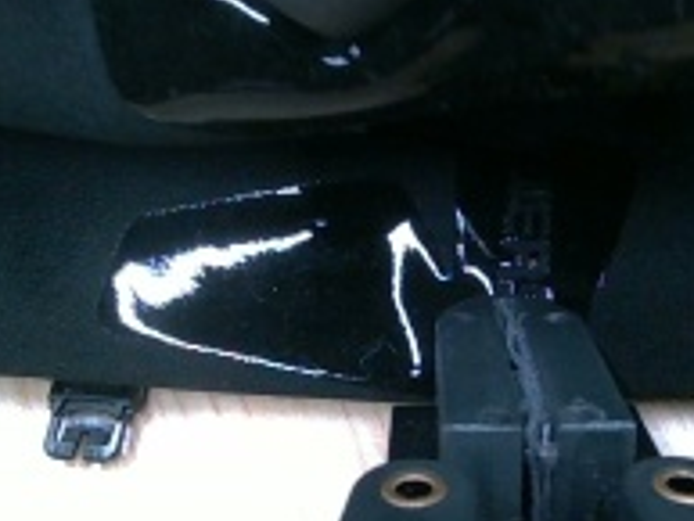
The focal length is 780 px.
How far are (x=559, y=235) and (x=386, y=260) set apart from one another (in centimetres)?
2.5

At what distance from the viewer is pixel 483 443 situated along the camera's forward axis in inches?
2.67

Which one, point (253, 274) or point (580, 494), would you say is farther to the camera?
point (253, 274)

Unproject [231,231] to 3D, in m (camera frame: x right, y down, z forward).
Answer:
(-0.016, -0.004, 0.114)

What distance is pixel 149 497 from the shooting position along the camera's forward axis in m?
0.12

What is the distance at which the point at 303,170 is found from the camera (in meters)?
0.12

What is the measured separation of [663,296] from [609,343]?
1.0 centimetres

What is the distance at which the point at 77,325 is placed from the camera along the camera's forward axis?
4.48 inches

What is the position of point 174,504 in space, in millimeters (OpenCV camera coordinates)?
(-25, 37, 118)

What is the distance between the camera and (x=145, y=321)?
0.367ft

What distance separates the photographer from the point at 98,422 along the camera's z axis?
0.11 m

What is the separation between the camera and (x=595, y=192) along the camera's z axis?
0.11 metres

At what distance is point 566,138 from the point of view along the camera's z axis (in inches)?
4.42

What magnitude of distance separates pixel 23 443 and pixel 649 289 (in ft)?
0.30

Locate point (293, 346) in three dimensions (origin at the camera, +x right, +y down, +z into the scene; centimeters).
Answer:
(-0.7, 1.2, 10.9)

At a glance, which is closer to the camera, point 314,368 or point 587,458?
point 587,458

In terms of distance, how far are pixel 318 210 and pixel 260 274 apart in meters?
0.01

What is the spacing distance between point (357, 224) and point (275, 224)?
0.039 ft

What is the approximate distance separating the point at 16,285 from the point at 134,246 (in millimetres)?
18

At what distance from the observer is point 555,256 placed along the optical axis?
0.356ft

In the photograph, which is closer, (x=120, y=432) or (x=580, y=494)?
(x=580, y=494)
